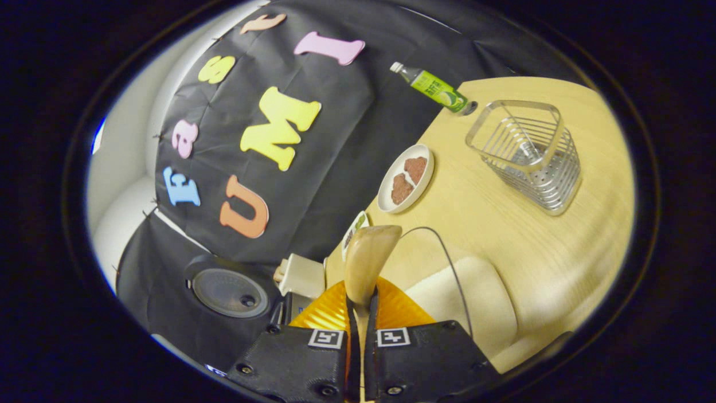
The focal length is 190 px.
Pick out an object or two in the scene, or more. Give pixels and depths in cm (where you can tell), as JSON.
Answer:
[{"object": "cooker lid", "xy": [223, 292], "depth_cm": 28.3}, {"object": "wire chopstick holder", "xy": [527, 155]}, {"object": "white box", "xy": [302, 276], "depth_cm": 56.6}, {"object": "green bottle", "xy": [435, 90], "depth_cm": 31.4}, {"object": "small divided dish", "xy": [352, 236]}, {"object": "wooden spoon", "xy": [366, 262], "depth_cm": 9.2}]

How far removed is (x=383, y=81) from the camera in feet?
1.853

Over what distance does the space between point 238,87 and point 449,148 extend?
909 millimetres

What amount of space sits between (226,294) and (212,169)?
2.490 feet

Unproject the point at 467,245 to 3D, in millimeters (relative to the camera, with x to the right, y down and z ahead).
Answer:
(151, 68, 214)

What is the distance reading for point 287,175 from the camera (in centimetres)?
75.3

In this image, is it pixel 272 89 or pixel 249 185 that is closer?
pixel 272 89

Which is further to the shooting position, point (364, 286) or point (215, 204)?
point (215, 204)

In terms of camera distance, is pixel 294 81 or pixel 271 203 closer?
pixel 294 81

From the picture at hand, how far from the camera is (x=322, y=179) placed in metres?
0.754

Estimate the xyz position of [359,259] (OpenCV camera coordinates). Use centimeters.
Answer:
(0.1, 3.4, 9.2)

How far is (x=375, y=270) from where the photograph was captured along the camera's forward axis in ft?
0.310

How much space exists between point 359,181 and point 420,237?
0.476 meters

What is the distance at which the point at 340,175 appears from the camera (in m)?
0.745

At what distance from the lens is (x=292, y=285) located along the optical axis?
19.82 inches

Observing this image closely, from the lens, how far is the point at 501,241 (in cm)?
16.6

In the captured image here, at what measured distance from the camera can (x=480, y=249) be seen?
0.191 m

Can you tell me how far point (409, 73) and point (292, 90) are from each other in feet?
1.692
